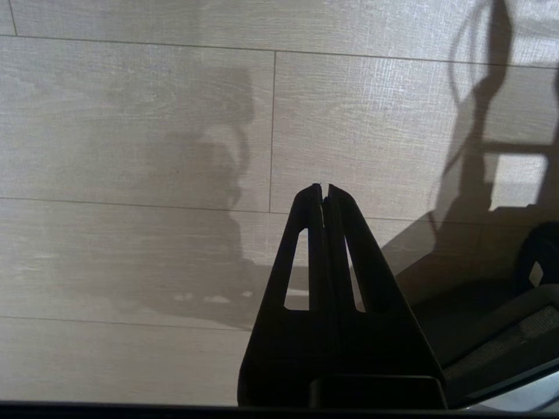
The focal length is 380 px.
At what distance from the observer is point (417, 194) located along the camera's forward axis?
1.604 ft

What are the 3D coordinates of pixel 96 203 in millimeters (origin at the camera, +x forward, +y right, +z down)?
(517, -245, -7)

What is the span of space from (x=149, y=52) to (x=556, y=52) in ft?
1.514

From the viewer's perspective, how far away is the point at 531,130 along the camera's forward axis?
0.450m

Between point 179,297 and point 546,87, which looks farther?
point 179,297

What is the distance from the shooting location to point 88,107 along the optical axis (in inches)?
18.42

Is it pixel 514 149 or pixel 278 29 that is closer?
pixel 278 29

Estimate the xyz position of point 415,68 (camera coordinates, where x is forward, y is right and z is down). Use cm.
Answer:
(43.1, 15.7, -16.2)

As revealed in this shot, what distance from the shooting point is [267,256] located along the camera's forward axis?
53.5 centimetres

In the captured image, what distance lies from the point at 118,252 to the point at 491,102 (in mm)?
526

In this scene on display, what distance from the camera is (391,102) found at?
0.447 meters

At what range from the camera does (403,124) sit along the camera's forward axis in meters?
0.456

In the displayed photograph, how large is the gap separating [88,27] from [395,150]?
386mm

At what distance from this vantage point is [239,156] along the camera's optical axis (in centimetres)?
48.2

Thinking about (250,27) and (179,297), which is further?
(179,297)

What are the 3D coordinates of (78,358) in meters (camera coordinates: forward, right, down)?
(0.627, -0.330, 0.246)

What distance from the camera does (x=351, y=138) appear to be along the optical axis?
18.35 inches

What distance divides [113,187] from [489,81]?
1.588 ft

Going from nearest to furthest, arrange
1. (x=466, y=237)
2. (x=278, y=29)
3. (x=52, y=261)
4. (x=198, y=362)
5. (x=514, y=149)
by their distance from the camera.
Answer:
(x=278, y=29) < (x=514, y=149) < (x=466, y=237) < (x=52, y=261) < (x=198, y=362)

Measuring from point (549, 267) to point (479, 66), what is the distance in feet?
0.833

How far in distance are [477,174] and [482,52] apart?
14.7 centimetres

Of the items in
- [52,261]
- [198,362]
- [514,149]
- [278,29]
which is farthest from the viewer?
[198,362]

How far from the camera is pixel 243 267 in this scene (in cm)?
54.4
